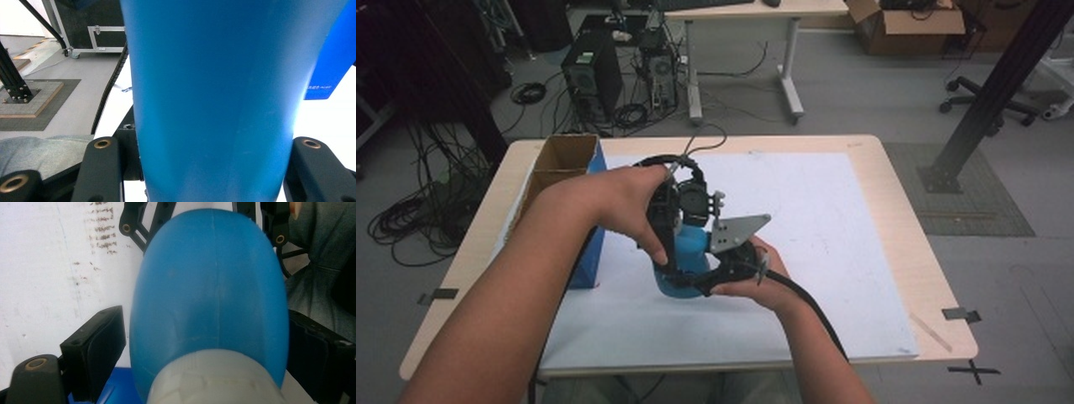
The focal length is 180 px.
Along the camera's viewing axis, the blue wall at pixel (x=210, y=84) is 43 mm out.
Along the camera's viewing axis, the spot at pixel (x=109, y=24) is 1680 mm out.
Along the camera's viewing axis, the spot at pixel (x=340, y=33) is 246 mm out.
Along the camera's viewing axis, the spot at pixel (x=285, y=35) is 38 mm out.
Along the camera's viewing axis, the spot at pixel (x=223, y=141) is 50 mm out.
Along the camera's viewing axis, the spot at pixel (x=42, y=164) is 347 mm out.
Looking at the spot at pixel (x=315, y=76) and the spot at pixel (x=94, y=56), what sits nearer the lens is the spot at pixel (x=315, y=76).
